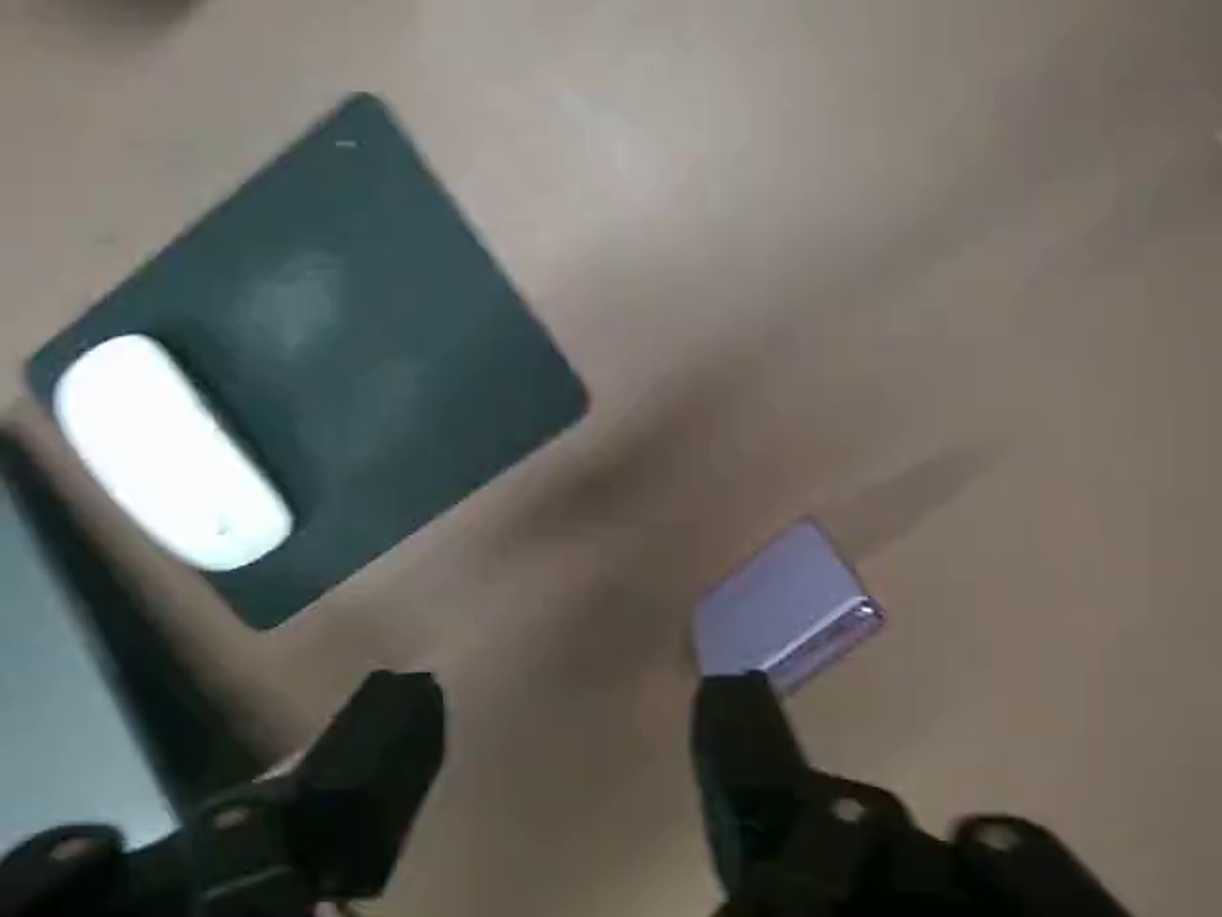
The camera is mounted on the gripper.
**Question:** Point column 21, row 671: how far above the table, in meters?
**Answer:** It's 0.062 m up.

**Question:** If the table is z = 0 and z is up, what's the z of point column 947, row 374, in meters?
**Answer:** It's 0.000 m up.

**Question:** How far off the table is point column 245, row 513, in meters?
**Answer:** It's 0.022 m up.

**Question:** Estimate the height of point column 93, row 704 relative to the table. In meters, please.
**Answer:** It's 0.072 m up.

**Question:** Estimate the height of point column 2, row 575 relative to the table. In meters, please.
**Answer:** It's 0.048 m up.

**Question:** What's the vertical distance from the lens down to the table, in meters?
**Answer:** The camera is at 0.333 m.

